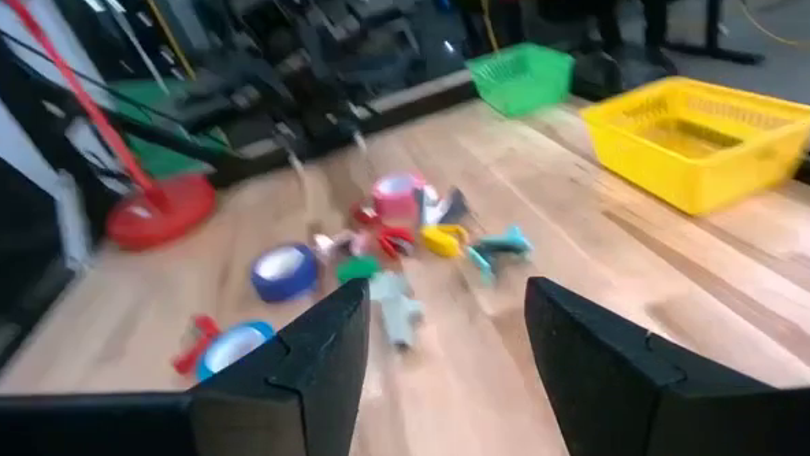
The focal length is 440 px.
Prompt: With fingertips that can travel 90 centimetres in a straight line, would the gripper fail to reach the yellow basket at (706, 141)?
Response: no

Prompt: Going by the photo, to move the yellow basket at (706, 141) to where the blue roll at (286, 266) is, would you go right or left?
Response: left

Prompt: right or left: where does the yellow basket at (706, 141) have to go to get to the pink tape roll at (396, 204)?
Response: left

Prompt: With respect to the yellow basket at (706, 141), does the blue roll at (286, 266) appear down or up in the frame?
Response: down

